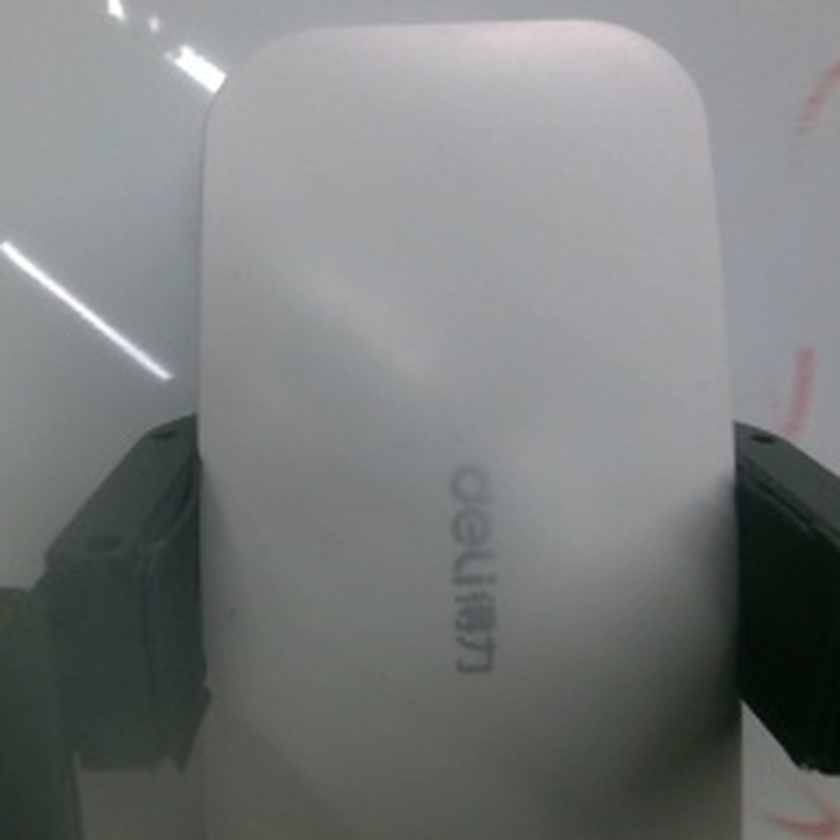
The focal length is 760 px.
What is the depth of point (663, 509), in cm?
8.4
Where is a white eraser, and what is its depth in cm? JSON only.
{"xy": [470, 509], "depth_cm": 8.3}
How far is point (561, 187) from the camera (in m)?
0.086
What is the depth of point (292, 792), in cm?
8.2
